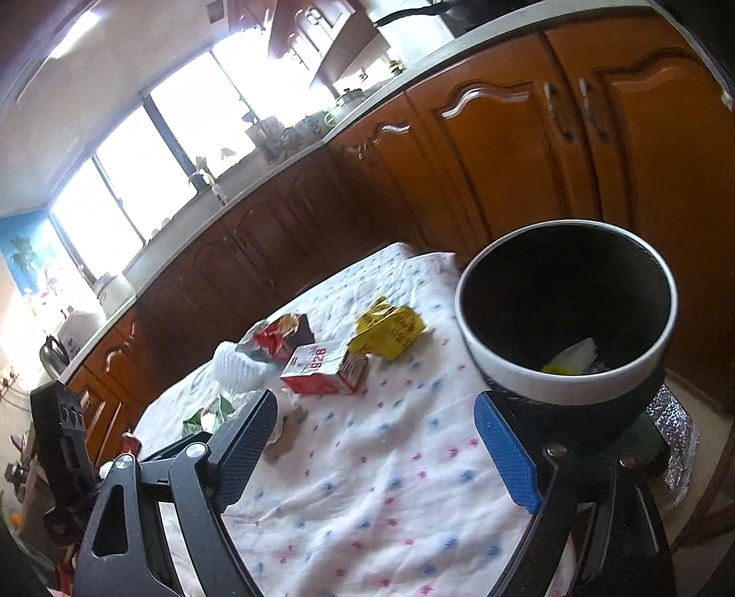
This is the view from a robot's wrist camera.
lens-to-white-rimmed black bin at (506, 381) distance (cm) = 17.4
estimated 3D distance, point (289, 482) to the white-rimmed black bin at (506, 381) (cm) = 20.2
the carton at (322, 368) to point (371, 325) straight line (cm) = 6.6
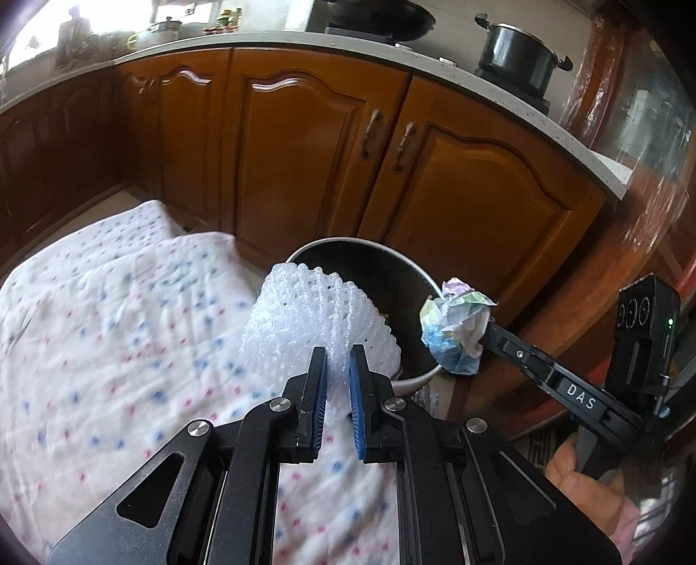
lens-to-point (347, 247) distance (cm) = 34.0
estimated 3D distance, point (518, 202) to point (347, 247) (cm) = 36.3
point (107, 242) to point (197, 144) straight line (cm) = 50.3
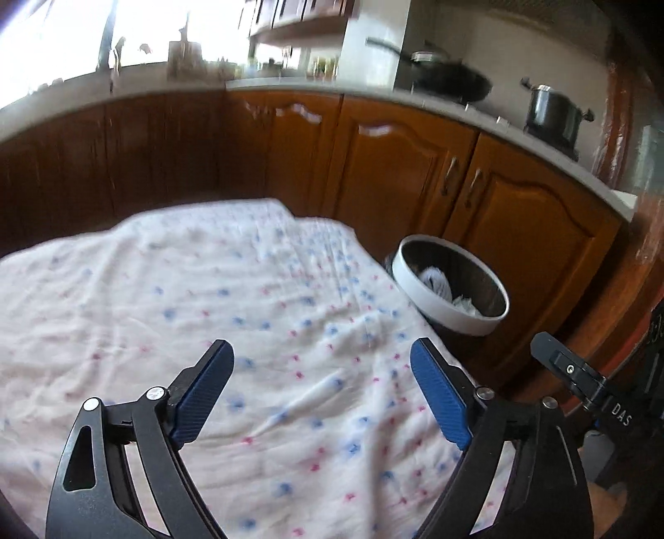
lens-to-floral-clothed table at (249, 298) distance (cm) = 27.9
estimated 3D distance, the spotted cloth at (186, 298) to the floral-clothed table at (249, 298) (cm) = 7.3
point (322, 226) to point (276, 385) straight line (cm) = 29.3
